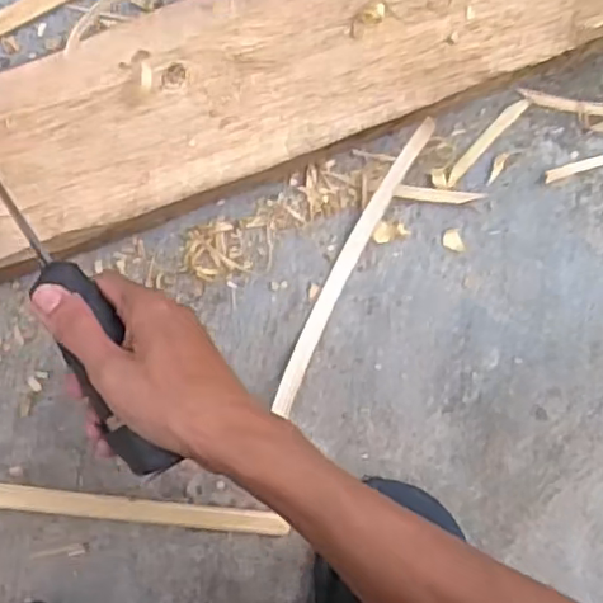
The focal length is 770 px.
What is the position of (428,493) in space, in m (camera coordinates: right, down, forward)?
(0.090, 0.137, 0.555)

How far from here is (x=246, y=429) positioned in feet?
1.23

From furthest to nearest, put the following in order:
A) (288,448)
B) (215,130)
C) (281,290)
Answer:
(281,290), (215,130), (288,448)

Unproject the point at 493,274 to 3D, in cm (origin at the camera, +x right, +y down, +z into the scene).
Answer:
(14.1, -1.9, 58.6)

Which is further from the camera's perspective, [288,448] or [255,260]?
[255,260]

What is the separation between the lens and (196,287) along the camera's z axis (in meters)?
0.54

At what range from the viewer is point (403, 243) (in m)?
0.57

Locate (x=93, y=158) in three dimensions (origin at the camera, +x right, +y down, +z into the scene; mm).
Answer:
(-132, -90, 485)

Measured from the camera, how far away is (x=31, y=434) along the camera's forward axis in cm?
50.7

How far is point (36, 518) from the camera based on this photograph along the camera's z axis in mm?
505

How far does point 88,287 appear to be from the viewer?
426mm

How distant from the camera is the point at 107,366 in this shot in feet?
1.26

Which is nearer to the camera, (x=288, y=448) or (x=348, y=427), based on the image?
(x=288, y=448)

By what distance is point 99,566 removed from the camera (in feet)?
1.67

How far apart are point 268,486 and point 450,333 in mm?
247

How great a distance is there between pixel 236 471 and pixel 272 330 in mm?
184

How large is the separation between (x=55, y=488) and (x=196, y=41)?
1.008 feet

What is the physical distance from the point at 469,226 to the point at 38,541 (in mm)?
378

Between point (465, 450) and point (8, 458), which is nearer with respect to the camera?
point (8, 458)

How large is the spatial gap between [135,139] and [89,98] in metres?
0.04

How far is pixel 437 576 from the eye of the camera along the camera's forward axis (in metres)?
0.34

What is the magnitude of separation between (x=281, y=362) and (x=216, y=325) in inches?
2.07

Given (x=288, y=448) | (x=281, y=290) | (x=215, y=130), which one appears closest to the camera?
(x=288, y=448)
